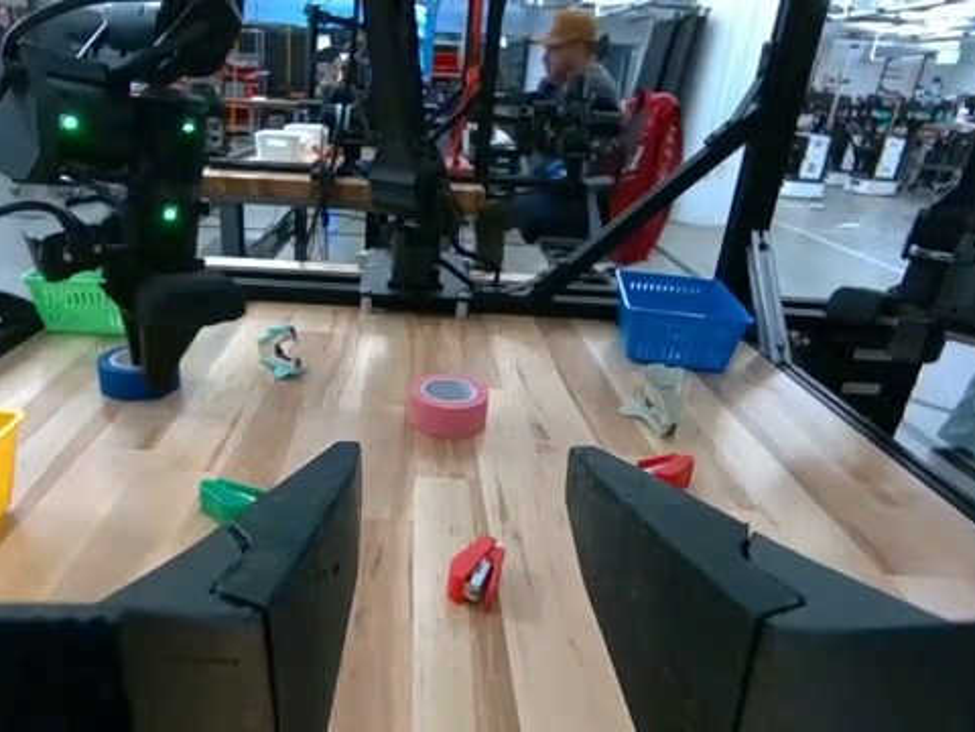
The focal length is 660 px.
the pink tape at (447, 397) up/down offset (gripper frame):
down by 0.137 meters
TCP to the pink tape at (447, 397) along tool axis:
0.377 meters
